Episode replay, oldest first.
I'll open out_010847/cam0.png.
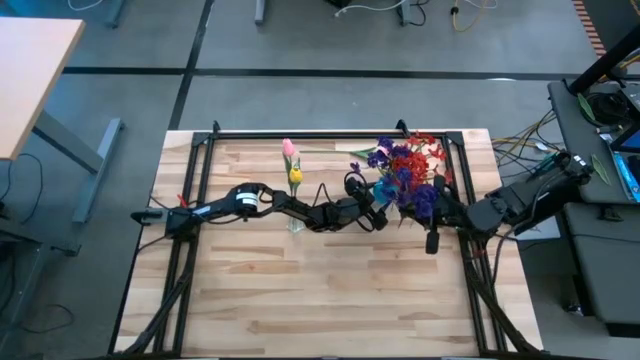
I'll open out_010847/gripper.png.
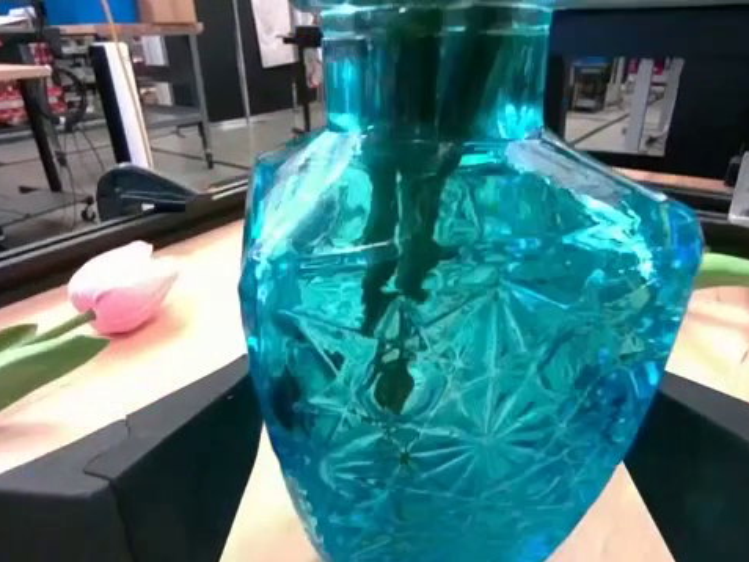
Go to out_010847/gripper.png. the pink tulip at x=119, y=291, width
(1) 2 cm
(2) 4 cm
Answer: (2) 4 cm
